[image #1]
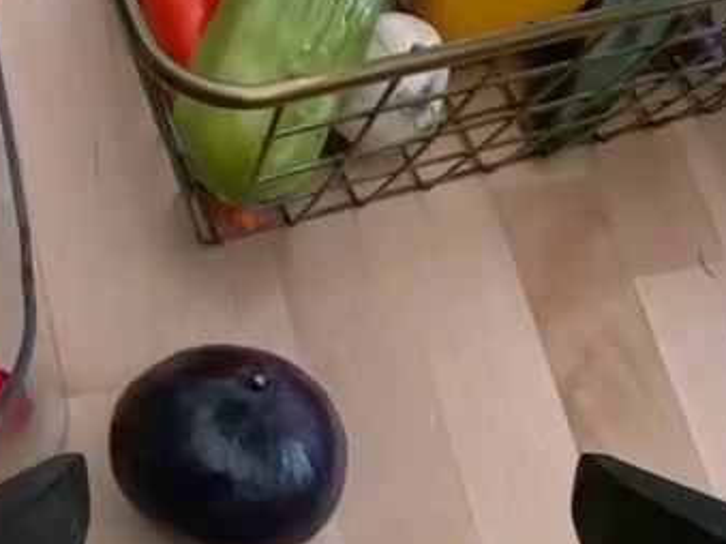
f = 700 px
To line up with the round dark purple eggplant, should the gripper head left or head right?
left
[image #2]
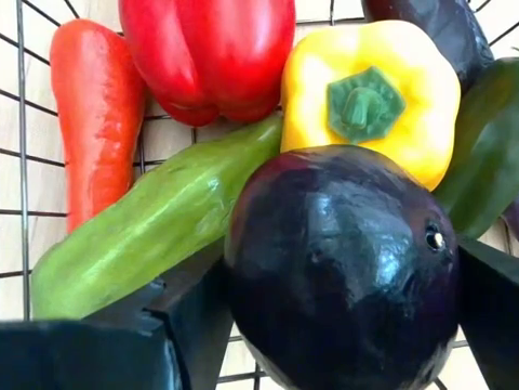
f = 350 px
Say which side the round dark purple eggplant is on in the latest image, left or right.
right
